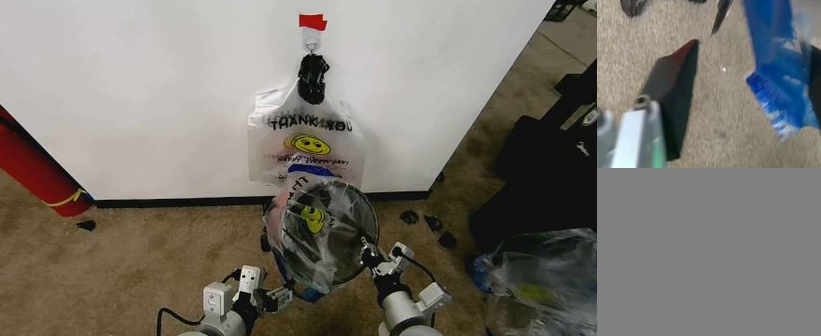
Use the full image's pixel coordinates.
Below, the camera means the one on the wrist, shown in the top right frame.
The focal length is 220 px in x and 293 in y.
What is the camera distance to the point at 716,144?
14.74 inches

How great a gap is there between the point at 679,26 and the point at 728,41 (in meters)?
0.098

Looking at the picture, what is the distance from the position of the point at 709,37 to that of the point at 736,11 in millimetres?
74

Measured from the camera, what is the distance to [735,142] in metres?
0.382

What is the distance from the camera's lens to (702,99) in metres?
0.387

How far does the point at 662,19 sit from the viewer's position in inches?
15.76

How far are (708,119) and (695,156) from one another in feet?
0.165

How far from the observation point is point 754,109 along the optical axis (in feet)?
1.329

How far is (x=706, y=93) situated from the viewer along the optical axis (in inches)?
15.39

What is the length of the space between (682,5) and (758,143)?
239 mm

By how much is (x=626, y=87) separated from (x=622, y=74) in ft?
0.055

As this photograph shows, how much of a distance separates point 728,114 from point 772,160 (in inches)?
3.92

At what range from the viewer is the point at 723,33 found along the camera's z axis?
1.392 feet

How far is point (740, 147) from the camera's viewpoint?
382 millimetres

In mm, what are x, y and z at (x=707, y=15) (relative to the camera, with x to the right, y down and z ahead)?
(-1, -102, 425)

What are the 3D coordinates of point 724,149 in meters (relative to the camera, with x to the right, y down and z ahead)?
(0.028, 0.082, 0.375)

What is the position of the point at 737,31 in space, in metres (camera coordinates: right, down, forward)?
(0.059, -0.080, 0.433)

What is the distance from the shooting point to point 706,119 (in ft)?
1.249
